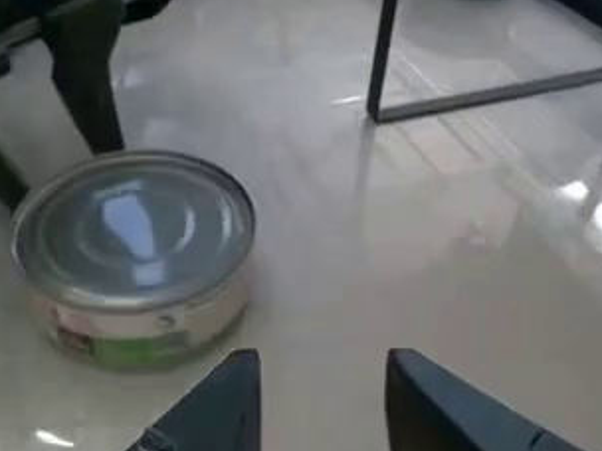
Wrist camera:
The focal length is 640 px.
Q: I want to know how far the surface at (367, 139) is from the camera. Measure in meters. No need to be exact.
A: ~0.35 meters
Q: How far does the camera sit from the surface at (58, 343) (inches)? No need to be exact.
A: ~9 inches
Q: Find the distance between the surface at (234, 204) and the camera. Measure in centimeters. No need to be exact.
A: ~24 centimeters
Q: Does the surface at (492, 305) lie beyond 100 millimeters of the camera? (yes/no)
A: yes
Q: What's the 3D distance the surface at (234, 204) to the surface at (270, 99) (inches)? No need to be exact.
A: ~6 inches
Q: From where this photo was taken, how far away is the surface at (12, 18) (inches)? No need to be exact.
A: ~10 inches
